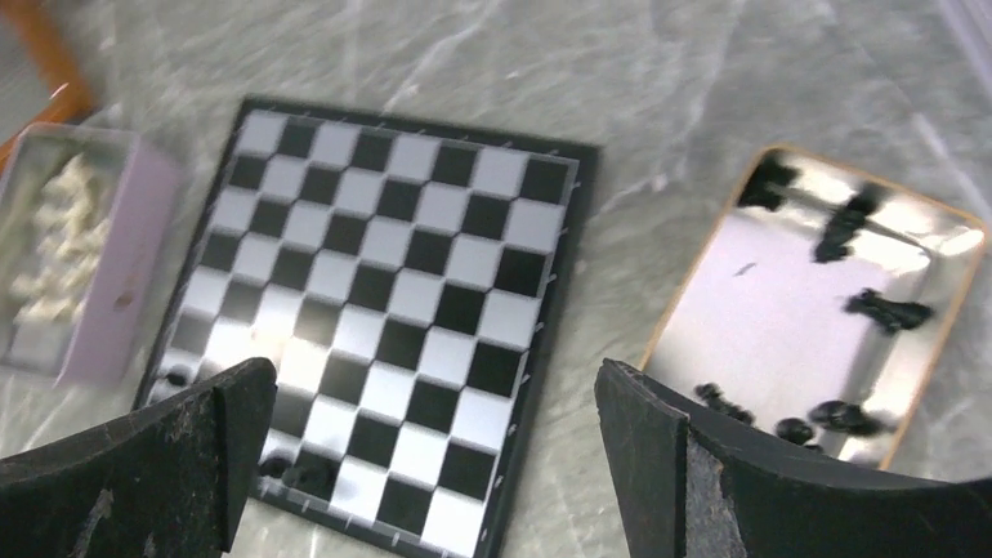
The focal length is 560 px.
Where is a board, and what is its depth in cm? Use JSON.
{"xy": [375, 273], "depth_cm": 38.0}
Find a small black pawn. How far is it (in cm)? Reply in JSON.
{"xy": [898, 316], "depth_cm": 30.8}
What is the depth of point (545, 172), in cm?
36.8
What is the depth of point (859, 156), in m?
0.341
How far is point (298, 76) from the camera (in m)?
0.450
